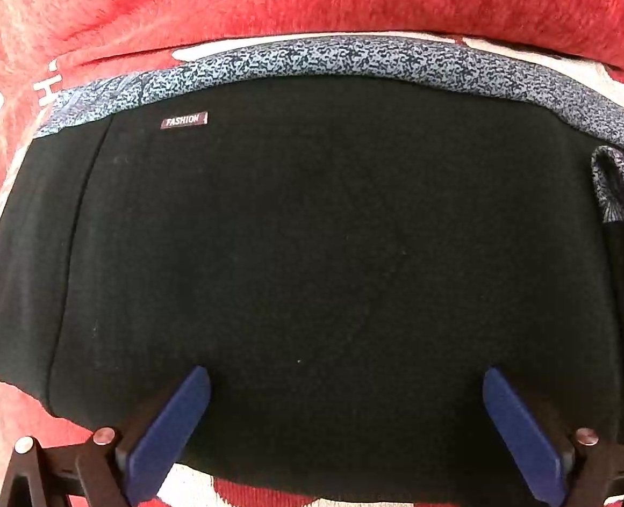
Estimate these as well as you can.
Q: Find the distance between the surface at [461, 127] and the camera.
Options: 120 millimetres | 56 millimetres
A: 120 millimetres
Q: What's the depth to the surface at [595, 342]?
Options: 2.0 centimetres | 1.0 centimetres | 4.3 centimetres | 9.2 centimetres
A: 9.2 centimetres
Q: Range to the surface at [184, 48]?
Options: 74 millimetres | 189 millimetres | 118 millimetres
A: 189 millimetres
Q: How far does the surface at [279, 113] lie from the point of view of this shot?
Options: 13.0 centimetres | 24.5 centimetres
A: 13.0 centimetres
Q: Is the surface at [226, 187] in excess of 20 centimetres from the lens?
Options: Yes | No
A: No
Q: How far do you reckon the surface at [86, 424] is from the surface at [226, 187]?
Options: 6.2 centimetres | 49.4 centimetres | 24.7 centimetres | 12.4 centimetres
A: 12.4 centimetres
